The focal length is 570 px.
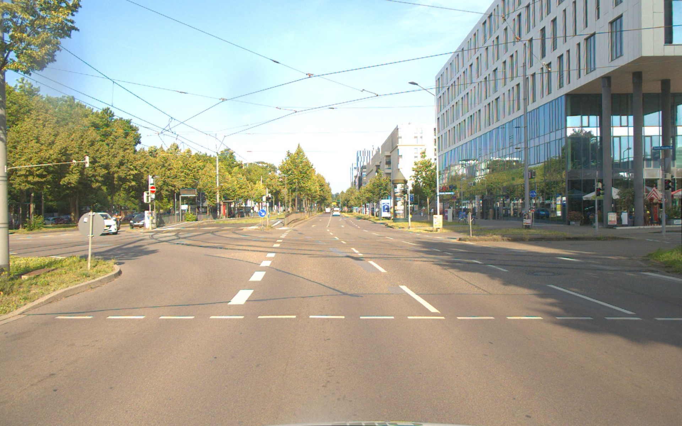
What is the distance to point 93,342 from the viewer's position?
651cm

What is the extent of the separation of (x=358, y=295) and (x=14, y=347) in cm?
533

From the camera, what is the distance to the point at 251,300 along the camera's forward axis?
31.3 ft

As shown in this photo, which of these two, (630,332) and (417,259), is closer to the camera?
(630,332)

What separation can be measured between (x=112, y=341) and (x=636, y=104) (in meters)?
42.7

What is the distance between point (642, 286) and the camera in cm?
1105

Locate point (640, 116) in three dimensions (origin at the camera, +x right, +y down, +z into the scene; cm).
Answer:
(2108, -634, 4105)

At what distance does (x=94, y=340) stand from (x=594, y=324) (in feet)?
20.6

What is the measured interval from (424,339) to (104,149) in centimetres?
6541

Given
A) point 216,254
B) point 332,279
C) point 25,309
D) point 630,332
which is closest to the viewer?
point 630,332

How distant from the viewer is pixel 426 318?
794 centimetres

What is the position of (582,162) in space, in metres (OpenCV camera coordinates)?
(20.21, -3.84, 49.23)

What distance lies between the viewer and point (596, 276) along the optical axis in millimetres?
12408

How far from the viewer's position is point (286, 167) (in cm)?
6424

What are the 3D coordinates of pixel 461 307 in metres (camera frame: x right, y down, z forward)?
(1.76, 1.43, 8.75)

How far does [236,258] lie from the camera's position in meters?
17.3

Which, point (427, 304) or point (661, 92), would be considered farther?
point (661, 92)

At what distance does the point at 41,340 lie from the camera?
21.5 feet

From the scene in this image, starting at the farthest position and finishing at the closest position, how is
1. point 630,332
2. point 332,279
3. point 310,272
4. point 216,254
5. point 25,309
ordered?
1. point 216,254
2. point 310,272
3. point 332,279
4. point 25,309
5. point 630,332

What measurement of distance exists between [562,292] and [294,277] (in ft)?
17.7

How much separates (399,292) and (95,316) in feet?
16.4

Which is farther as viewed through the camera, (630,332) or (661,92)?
(661,92)

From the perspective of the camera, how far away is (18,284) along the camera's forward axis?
11.1 meters
